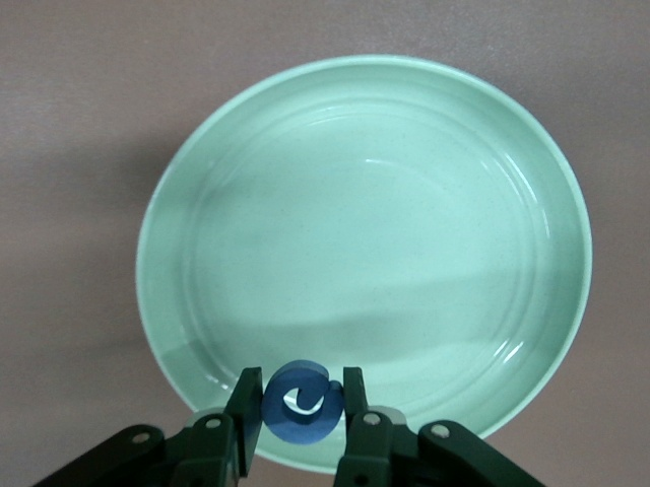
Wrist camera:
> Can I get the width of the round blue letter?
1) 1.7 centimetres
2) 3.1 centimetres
2
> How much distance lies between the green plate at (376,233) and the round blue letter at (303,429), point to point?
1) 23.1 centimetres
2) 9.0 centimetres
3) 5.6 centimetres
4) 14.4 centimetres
2
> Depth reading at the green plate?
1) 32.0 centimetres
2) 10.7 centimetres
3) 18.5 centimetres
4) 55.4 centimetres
3
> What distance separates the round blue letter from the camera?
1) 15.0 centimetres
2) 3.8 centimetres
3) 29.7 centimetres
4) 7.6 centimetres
1
